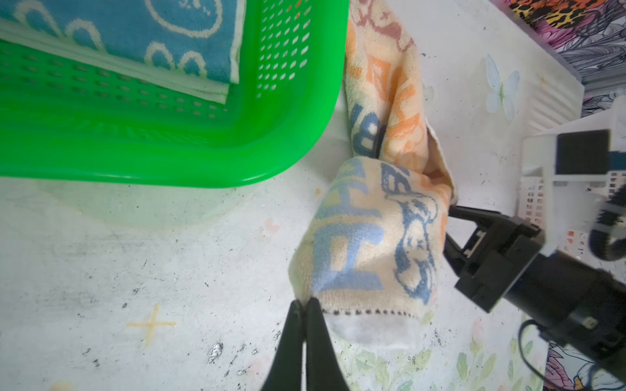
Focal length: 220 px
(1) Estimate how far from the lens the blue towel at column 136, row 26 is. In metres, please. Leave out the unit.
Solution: 0.143
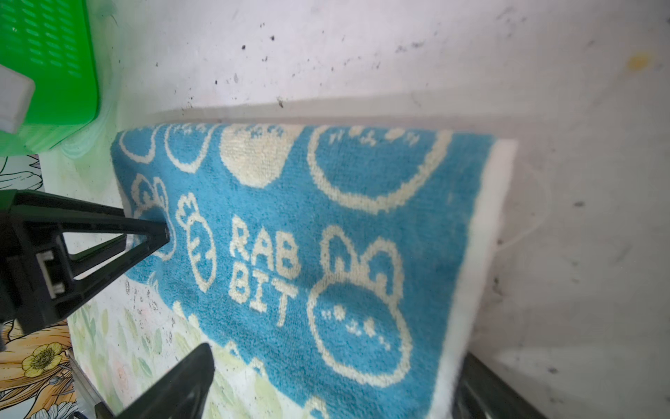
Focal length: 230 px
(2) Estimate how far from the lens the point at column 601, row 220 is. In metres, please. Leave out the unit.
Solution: 0.069
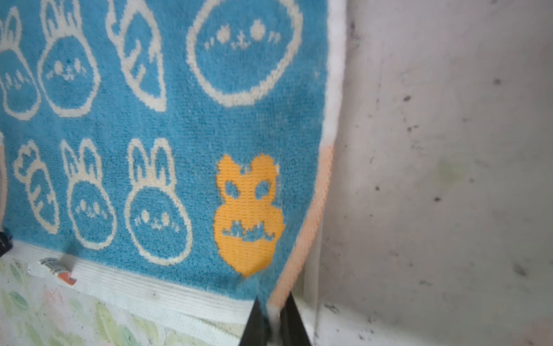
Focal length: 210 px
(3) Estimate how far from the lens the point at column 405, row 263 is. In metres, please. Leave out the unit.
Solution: 0.085
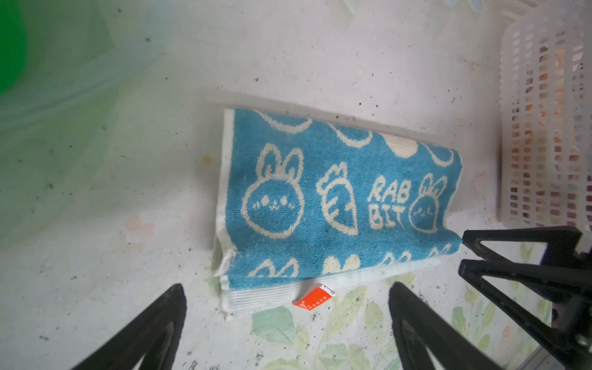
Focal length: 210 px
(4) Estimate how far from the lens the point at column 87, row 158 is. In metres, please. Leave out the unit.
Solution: 0.123
